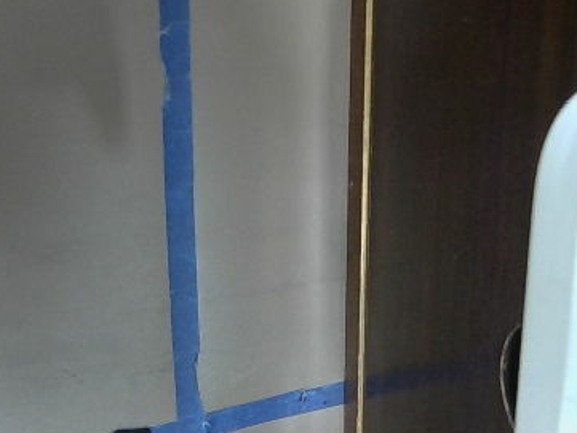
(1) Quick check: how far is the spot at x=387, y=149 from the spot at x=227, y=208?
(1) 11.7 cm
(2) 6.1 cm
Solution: (2)
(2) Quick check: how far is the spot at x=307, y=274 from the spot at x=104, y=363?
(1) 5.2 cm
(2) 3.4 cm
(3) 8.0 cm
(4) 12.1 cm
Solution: (3)
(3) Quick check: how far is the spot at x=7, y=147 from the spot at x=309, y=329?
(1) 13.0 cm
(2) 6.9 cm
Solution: (1)
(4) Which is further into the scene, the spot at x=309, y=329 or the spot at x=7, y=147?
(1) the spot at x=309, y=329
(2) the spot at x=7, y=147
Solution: (1)
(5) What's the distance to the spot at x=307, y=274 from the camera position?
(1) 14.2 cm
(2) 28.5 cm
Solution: (2)
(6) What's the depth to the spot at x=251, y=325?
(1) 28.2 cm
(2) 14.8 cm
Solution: (1)
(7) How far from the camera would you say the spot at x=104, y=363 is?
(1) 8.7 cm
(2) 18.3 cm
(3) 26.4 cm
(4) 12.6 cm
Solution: (3)
